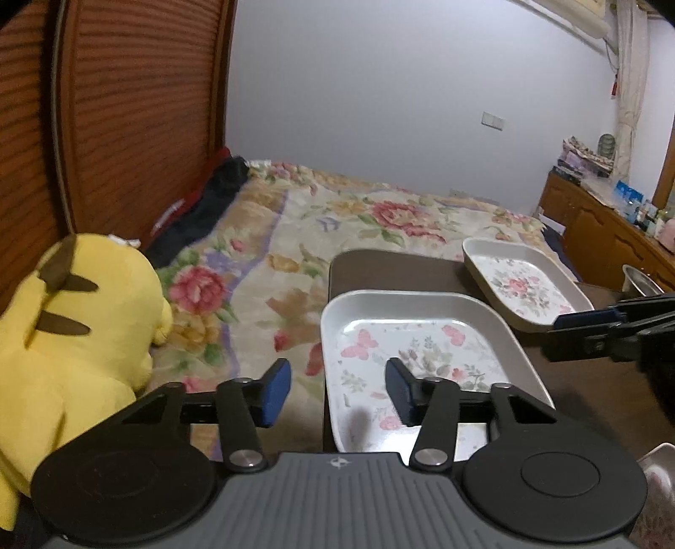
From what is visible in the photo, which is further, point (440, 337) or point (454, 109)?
point (454, 109)

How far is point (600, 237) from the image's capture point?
1334 mm

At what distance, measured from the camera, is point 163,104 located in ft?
1.844

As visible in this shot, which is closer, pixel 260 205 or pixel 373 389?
pixel 373 389

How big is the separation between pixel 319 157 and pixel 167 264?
5.058 ft

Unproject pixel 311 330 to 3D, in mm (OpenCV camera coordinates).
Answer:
(-55, 62, 561)

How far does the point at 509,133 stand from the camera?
167.8 centimetres

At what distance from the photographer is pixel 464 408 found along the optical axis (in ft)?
0.298

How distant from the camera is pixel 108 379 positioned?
0.300 metres

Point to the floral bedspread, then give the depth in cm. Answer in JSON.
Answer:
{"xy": [337, 211], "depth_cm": 99.7}

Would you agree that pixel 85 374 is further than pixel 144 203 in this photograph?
No

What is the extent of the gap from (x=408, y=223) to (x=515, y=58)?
5.217 feet

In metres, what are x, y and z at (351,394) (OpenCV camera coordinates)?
(0.006, 0.059, 0.180)

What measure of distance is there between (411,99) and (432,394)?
1979mm

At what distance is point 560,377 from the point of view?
0.209 m

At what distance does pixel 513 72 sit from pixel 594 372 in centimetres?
210.9

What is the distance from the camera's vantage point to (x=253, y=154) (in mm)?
1824

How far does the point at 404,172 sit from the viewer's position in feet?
6.223

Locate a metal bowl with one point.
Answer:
(639, 281)
